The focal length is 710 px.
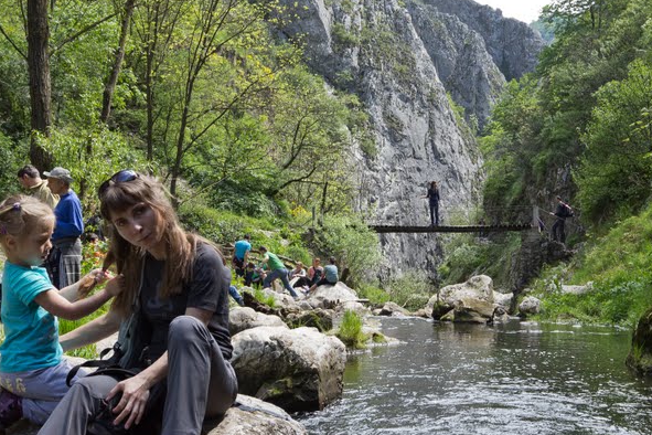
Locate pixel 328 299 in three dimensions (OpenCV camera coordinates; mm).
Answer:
(72, 2244, 19425)

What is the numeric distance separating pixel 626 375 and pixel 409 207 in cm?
6542

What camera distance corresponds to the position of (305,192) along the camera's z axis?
33.5 metres

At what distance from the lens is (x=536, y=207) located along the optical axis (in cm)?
3822

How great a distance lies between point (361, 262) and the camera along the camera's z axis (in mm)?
32603

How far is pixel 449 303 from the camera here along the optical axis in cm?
2086

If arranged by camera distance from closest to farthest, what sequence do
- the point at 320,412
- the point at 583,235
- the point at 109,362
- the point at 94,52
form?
the point at 109,362
the point at 320,412
the point at 94,52
the point at 583,235

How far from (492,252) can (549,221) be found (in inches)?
283

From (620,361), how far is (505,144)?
3625 centimetres

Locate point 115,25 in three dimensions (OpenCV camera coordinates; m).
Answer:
(-6.23, -5.67, 21.03)

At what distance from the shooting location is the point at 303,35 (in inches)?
1018

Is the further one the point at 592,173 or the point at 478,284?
the point at 592,173

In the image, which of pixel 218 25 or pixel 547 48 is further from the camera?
pixel 547 48

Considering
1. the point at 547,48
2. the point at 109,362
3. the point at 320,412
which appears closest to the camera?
the point at 109,362

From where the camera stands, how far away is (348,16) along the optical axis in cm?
7595

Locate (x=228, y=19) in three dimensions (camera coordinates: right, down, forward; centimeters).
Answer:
(-326, -668, 2383)

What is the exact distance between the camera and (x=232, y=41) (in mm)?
24664

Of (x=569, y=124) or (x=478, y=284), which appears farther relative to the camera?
(x=569, y=124)

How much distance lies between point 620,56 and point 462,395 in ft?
105

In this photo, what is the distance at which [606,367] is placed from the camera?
10.6 m

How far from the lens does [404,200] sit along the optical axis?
74402mm

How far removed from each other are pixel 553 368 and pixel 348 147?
25318 mm

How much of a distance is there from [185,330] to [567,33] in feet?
165
